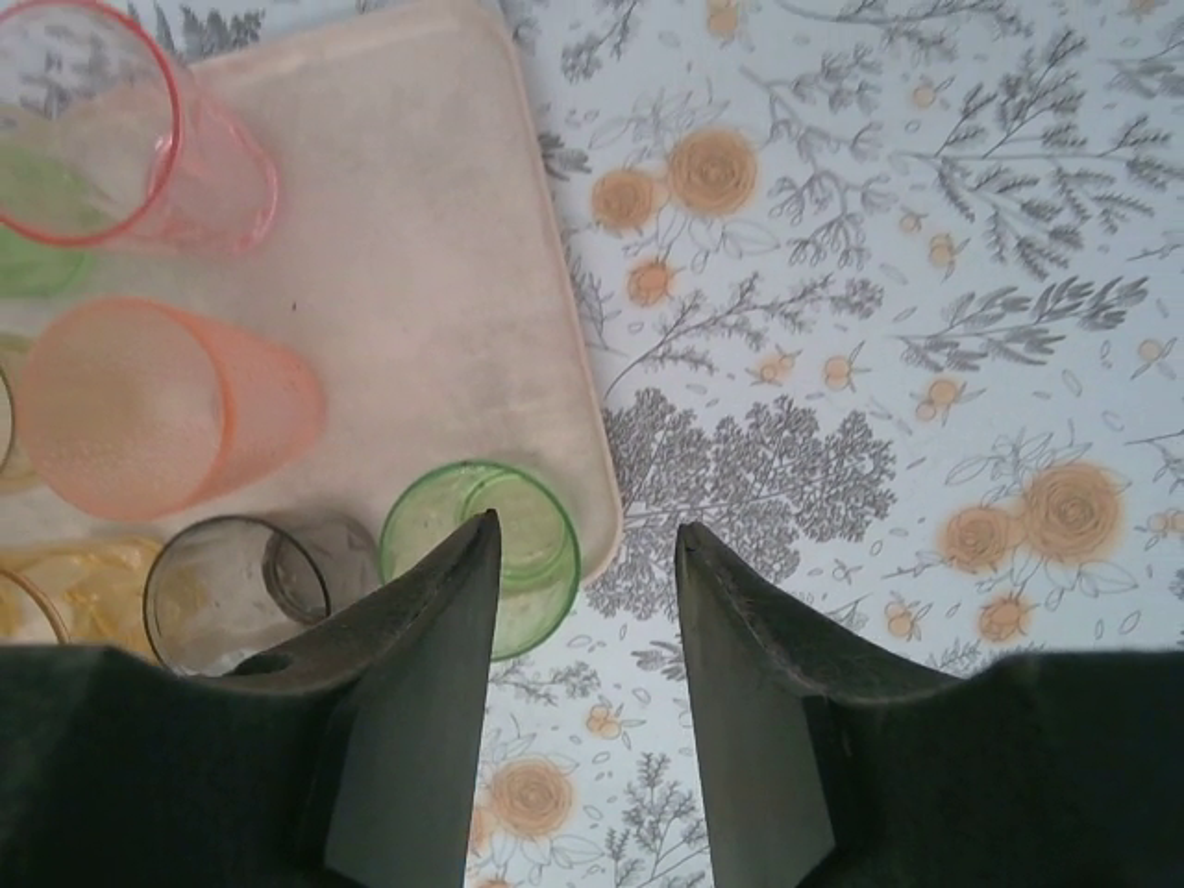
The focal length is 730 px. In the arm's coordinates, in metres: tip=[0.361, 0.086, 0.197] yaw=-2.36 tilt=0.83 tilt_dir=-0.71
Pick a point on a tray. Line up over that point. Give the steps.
Tray: pixel (409, 269)
Spot straight below the gripper: (631, 465)
Offset right in the image ~ -0.101 m
Offset up in the image ~ 0.089 m
Image right, in the arm's axes = (cos(yaw), sin(yaw)) = (cos(-2.36), sin(-2.36)) = (-0.710, -0.704)
Image up, in the arm's axes = (-sin(yaw), cos(yaw)) = (0.704, -0.710)
Move = offset right * image right + offset up * image up = -0.101 * (-0.710, -0.704) + 0.089 * (0.704, -0.710) = (0.134, 0.008) m
Goal = tip + move = (0.361, 0.086) + (0.134, 0.008) = (0.495, 0.094) m
Length of the move = sqrt(0.134**2 + 0.008**2) = 0.134 m
Lined up before the move (within 0.02 m)? 0.134 >= 0.02, so no
